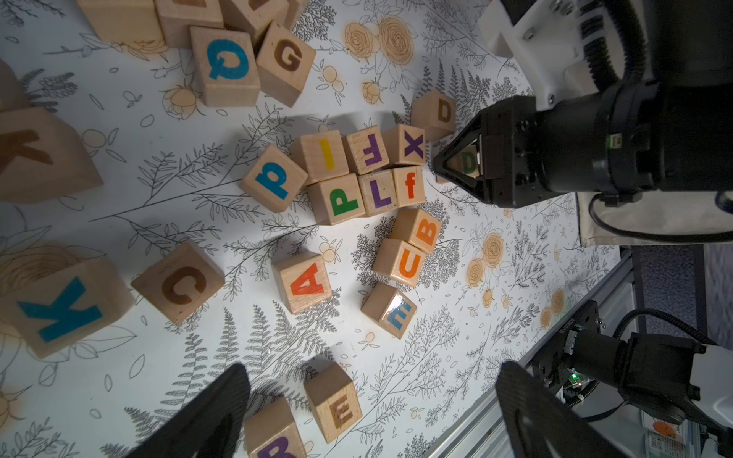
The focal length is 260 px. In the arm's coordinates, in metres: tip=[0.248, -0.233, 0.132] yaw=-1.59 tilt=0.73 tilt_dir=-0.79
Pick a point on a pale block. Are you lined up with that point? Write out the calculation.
Pale block: pixel (273, 182)
Where the gripper would land if it went straight down: (300, 313)
Gap right in the image ≈ -0.019 m
Gap up in the image ≈ 0.079 m
Image right, in the arm's axes = (cos(yaw), sin(yaw)) = (cos(-1.59), sin(-1.59)) = (-0.019, -1.000)
Image up, in the arm's axes = (-sin(yaw), cos(yaw)) = (1.000, -0.019)
Move = gap right × image right + gap up × image up = -0.019 × (-0.019, -1.000) + 0.079 × (1.000, -0.019) = (0.079, 0.017) m
Goal = tip + move = (0.248, -0.233) + (0.079, 0.017) = (0.327, -0.216) m
Length of the move = √(0.079² + 0.017²) = 0.081 m
Lined up (within 0.02 m)? 0.081 ≥ 0.02, so no
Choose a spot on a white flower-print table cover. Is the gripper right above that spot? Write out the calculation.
White flower-print table cover: pixel (510, 269)
Where the gripper would land if it went straight down: (300, 313)
Gap right in the image ≈ 0.281 m
Gap up in the image ≈ 0.005 m
Image right, in the arm's axes = (cos(yaw), sin(yaw)) = (cos(-1.59), sin(-1.59)) = (-0.019, -1.000)
Image up, in the arm's axes = (-sin(yaw), cos(yaw)) = (1.000, -0.019)
Move = gap right × image right + gap up × image up = 0.281 × (-0.019, -1.000) + 0.005 × (1.000, -0.019) = (0.000, -0.281) m
Goal = tip + move = (0.248, -0.233) + (0.000, -0.281) = (0.248, -0.514) m
Length of the move = √(0.000² + (-0.281)²) = 0.281 m
Lined up (within 0.02 m)? 0.281 ≥ 0.02, so no
